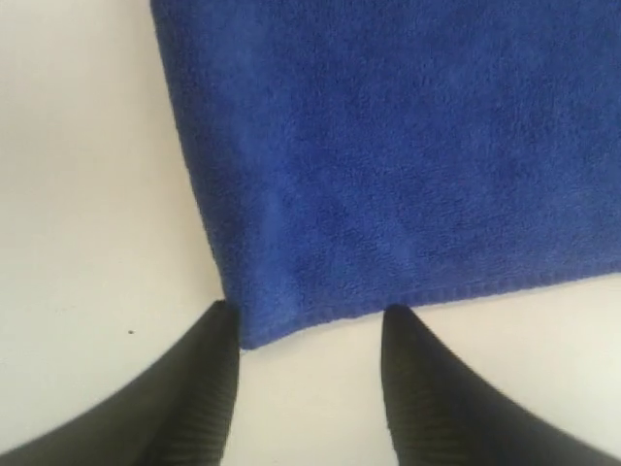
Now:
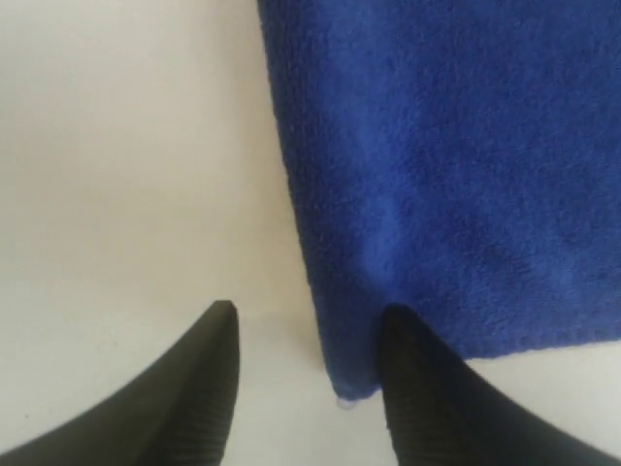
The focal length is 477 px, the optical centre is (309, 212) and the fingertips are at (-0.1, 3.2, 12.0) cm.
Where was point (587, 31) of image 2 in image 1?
[417, 68]
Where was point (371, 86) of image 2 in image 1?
[251, 108]
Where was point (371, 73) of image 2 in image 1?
[251, 98]
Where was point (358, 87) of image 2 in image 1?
[240, 109]
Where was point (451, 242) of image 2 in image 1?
[320, 228]
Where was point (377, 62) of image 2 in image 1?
[257, 90]
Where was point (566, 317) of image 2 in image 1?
[405, 284]
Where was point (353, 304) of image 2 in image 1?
[247, 271]
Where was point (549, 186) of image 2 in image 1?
[391, 185]
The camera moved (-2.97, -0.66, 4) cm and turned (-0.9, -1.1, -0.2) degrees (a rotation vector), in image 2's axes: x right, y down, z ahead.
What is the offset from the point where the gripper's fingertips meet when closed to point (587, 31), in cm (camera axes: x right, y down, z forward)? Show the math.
Match in image 1: (417, 68)
Lens distortion: small
Corrected for the turn = (417, 68) rotated by (0.9, 1.1, 0.2) degrees = (428, 60)
Parallax in x = 428 - 587 = -159 px
Pixels from centre = 428 - 309 = 119 px
Depth = (focal length · move right - pixels from centre · move ahead) / parallax = (477 · (-2.97) - 119 · 4) / (-159) = (-1416.69 - 476) / (-159) = -1892.69 / (-159) = 11.9 cm
Right of the camera = (x - centre x) · depth / focal length = (587 - 309) · 11.9 / 477 = 6.9 cm
Down from the camera = (y - centre y) · depth / focal length = (31 - 212) · 11.9 / 477 = -4.5 cm
Offset = (right, down, depth) - fingertips = (6.9, -4.5, 11.9) - (-0.1, 3.2, 12.0) = (7.0, -7.7, -0.1) cm
Between the fingers? no
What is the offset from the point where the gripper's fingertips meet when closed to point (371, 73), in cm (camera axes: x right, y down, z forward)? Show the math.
Match in image 1: (251, 98)
Lens distortion: small
Corrected for the turn = (251, 98) rotated by (0.9, 1.1, 0.2) degrees = (260, 90)
Parallax in x = 260 - 371 = -111 px
Pixels from centre = 260 - 309 = -49 px
Depth = (focal length · move right - pixels from centre · move ahead) / parallax = (477 · (-2.97) - (-49) · 4) / (-111) = (-1416.69 - (-196)) / (-111) = -1220.69 / (-111) = 11.0 cm
Right of the camera = (x - centre x) · depth / focal length = (371 - 309) · 11.0 / 477 = 1.4 cm
Down from the camera = (y - centre y) · depth / focal length = (73 - 212) · 11.0 / 477 = -3.2 cm
Offset = (right, down, depth) - fingertips = (1.4, -3.2, 11.0) - (-0.1, 3.2, 12.0) = (1.5, -6.4, -1.0) cm
Between the fingers? no
